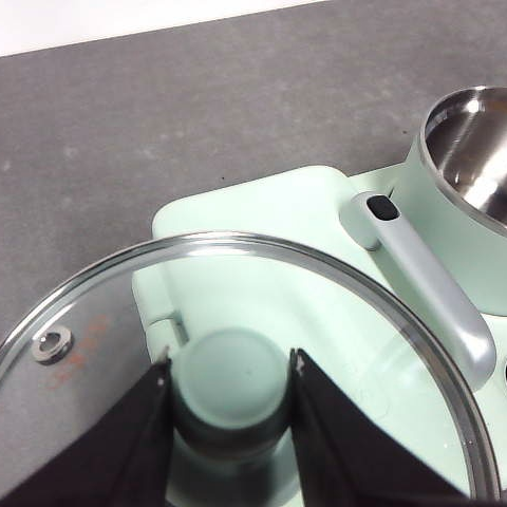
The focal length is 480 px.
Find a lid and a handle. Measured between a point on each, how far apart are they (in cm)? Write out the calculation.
Lid: at (192, 298), depth ≈ 18.0 cm
Handle: at (370, 217), depth ≈ 31.6 cm
Offset across the image ≈ 11.3 cm
Depth offset = 31.6 - 18.0 = 13.6 cm
Straight-line distance = sqrt(offset across the image^2 + depth offset^2) = sqrt(11.3^2 + 13.6^2) = 17.7 cm
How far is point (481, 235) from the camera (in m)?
0.305
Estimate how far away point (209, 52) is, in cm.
63.3
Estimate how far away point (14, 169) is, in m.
0.496
